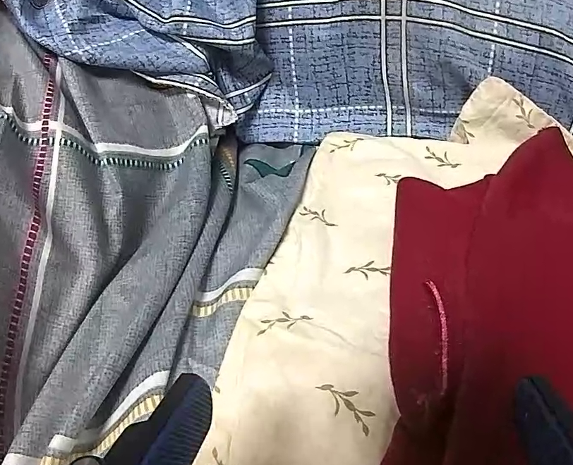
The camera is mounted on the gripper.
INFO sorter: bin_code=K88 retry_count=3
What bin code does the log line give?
K88
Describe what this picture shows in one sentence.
Several pieces of fabric lie together, including a blue plaid one, a grey striped one, a cream one with a leaf print and a dark red one, with dark gripper tips at the bottom edge.
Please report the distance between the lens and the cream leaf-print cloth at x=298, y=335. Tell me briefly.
The distance from the camera to the cream leaf-print cloth at x=298, y=335 is 18.3 cm.
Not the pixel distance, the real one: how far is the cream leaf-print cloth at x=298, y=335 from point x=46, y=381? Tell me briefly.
As the crow flies, the cream leaf-print cloth at x=298, y=335 to point x=46, y=381 is 12.4 cm.
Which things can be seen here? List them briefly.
Blue, grey, cream and dark red fabrics, and dark gripper tips
